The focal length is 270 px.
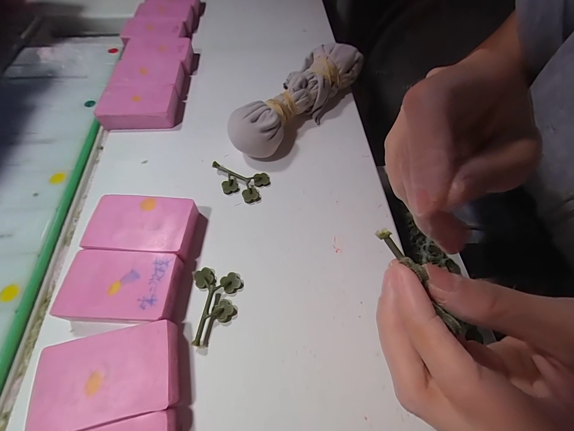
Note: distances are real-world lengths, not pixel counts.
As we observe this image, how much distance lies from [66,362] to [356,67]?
1.085 ft

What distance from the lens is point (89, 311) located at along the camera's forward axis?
16.6cm

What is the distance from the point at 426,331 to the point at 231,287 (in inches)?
5.08

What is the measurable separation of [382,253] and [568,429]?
132 mm

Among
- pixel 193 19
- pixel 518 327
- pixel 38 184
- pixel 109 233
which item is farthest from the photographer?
pixel 193 19

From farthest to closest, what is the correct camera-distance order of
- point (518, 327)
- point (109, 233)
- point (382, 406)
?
point (109, 233) > point (382, 406) > point (518, 327)

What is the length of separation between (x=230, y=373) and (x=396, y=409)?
10.0cm

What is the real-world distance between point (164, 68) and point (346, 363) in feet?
1.08

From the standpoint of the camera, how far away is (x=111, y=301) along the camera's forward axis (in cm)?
16.8

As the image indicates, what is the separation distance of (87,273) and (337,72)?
0.27 m

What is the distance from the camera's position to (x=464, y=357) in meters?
0.09

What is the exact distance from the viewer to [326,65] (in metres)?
0.27

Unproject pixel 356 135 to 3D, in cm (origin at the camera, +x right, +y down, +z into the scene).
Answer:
(7.0, -8.0, 27.1)

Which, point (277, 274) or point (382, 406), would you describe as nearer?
point (382, 406)

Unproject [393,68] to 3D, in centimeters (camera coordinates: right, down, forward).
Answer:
(33.3, -45.8, 84.5)

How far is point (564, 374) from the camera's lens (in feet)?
0.30

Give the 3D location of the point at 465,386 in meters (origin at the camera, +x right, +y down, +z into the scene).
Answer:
(0.057, 0.055, 0.087)

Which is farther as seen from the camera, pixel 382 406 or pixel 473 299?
pixel 382 406

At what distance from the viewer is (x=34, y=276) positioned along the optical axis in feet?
0.61

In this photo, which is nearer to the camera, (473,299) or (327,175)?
(473,299)

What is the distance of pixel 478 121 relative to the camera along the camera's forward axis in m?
0.11

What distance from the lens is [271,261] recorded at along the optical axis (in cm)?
20.4

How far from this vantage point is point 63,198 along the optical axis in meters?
0.22
